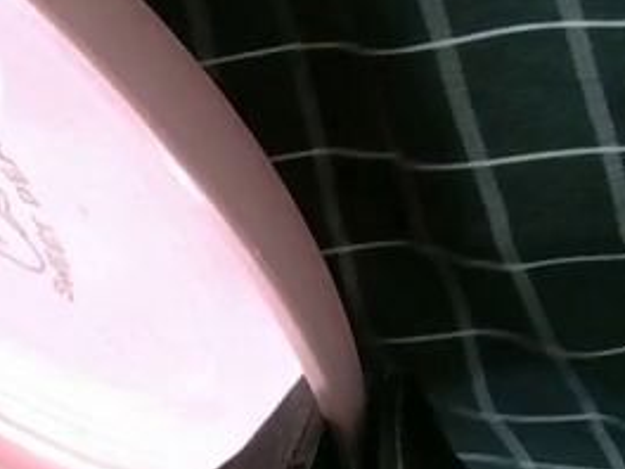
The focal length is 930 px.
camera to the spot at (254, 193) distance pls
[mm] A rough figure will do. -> 109
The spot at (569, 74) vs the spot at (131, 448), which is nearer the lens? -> spot at (569, 74)
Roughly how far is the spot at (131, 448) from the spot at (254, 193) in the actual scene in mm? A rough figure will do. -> 123
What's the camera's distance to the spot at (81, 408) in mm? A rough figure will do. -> 219
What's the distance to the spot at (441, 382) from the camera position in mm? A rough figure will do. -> 155
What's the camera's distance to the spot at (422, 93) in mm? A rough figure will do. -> 123
